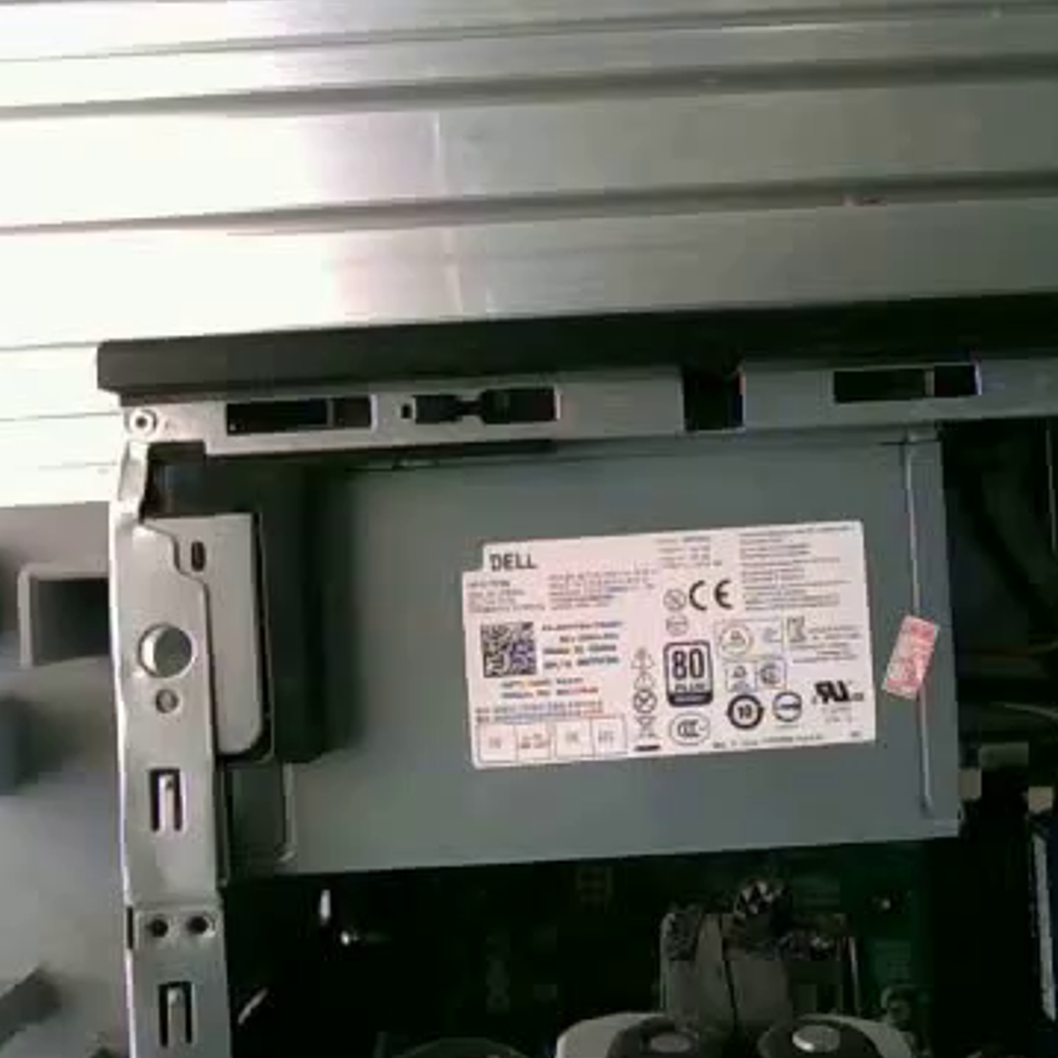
Input: How wide do my fingers need to spread to hold the power supply seen at (626, 649)? A rough figure will do. Use a full sentence.
Output: From the image, the width of the power supply seen at (626, 649) is estimated at 79 mm.
Input: How long is the power supply seen at (626, 649) please? A rough figure will do. Use a full sentence.
Output: The longest side of the power supply seen at (626, 649) is approximately 122 mm.
